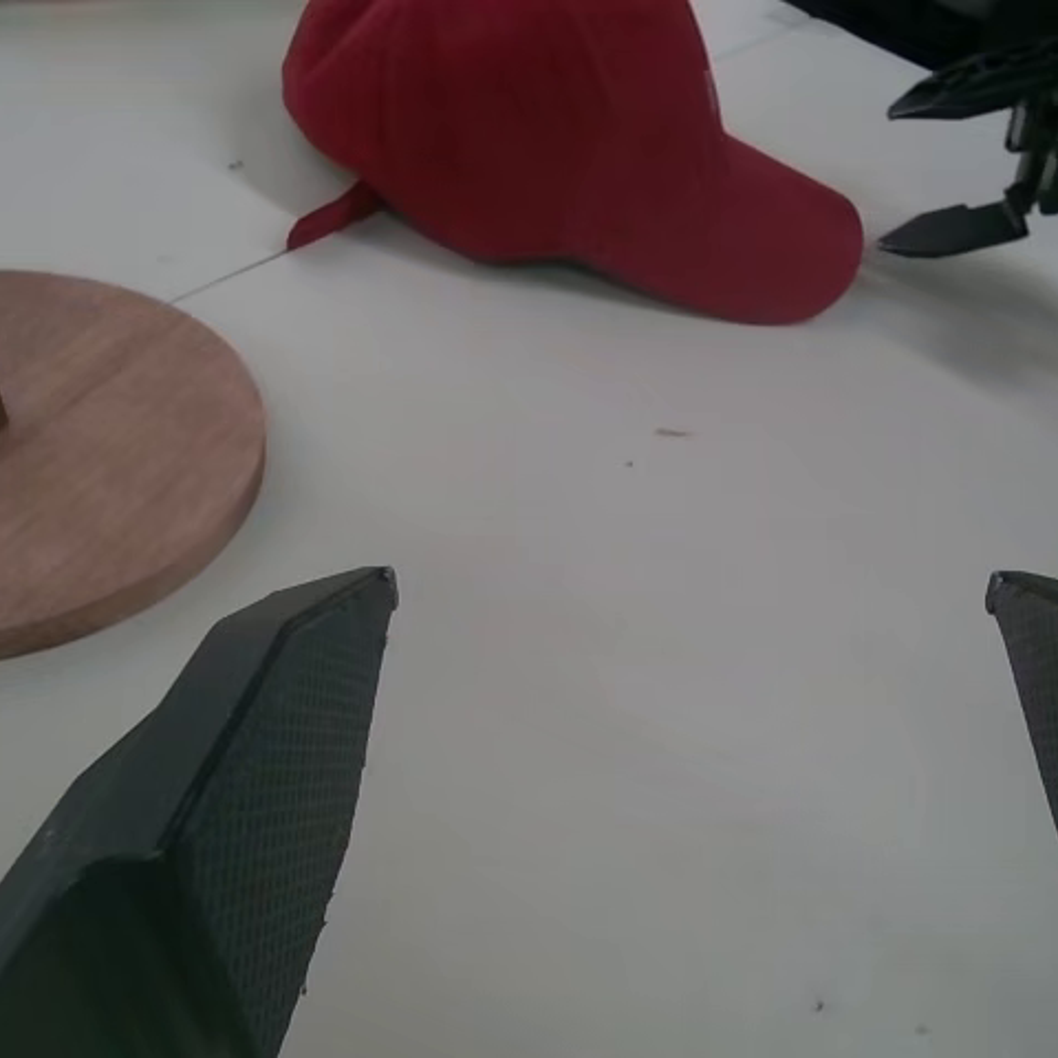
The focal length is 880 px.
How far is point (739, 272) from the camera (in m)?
0.381
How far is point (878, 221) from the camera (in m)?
0.470
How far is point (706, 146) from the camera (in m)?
0.372
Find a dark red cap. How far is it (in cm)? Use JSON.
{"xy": [534, 131], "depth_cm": 34.1}
